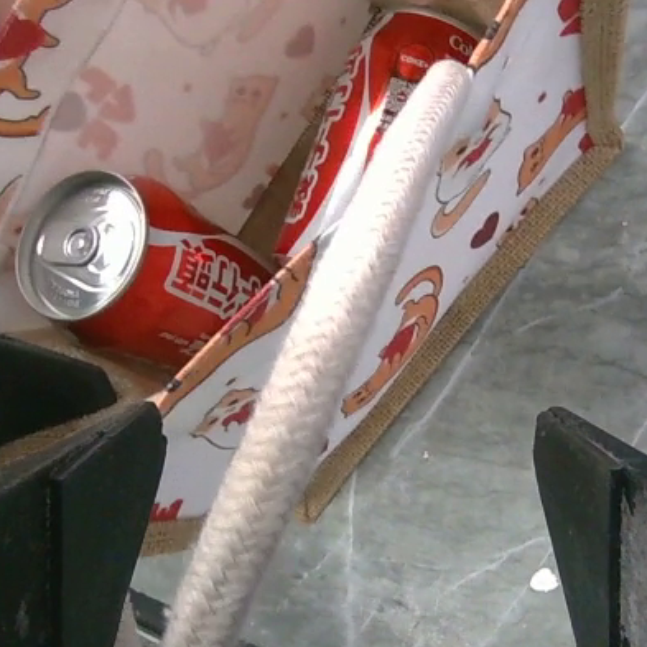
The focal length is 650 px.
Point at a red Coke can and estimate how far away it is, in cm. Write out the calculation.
Pixel: (121, 262)
Endpoints: (80, 339), (183, 202)
Apparent span = sqrt((183 - 80)**2 + (339 - 202)**2) = 171 px
Actual span ~ 6.4 cm
Distance = focal length * actual span / apparent span = 650 * 6.4 / 171 = 24.3 cm
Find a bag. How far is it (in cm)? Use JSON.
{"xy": [190, 78], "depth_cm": 26.8}
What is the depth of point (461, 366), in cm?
28.2
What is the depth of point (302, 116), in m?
0.32
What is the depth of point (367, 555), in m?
0.29
